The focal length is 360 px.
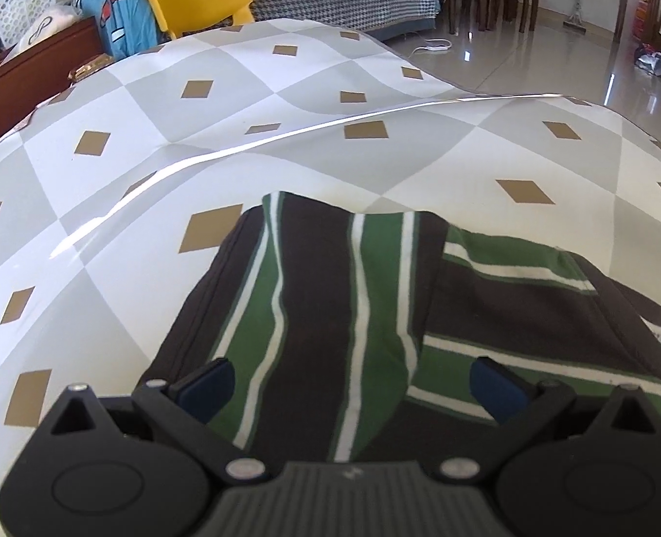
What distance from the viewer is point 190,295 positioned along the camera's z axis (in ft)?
0.703

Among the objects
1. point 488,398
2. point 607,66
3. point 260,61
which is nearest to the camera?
point 488,398

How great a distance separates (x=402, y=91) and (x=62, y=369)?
0.646m

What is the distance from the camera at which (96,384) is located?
17.8cm

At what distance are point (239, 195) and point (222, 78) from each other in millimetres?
366

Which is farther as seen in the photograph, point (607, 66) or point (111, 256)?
point (607, 66)

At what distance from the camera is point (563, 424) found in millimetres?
73

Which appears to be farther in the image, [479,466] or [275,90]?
[275,90]

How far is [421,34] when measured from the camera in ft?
5.461

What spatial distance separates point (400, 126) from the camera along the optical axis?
1.188 feet

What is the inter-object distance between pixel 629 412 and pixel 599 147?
1.395ft

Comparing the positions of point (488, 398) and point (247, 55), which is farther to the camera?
point (247, 55)

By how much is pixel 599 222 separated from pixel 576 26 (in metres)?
4.386

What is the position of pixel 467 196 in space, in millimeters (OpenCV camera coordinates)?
(106, -56, 263)

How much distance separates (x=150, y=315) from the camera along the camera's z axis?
210mm

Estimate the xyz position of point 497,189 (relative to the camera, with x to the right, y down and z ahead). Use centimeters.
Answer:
(13.7, -6.6, 27.2)

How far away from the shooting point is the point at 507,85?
117.9 centimetres

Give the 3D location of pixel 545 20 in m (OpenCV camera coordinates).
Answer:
(2.255, -2.704, 2.694)

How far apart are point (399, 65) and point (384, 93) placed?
0.445 ft

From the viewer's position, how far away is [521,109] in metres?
0.403

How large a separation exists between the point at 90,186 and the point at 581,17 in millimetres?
4867

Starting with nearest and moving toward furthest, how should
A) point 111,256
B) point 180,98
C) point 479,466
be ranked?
1. point 479,466
2. point 111,256
3. point 180,98

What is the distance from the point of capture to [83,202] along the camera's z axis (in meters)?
0.376
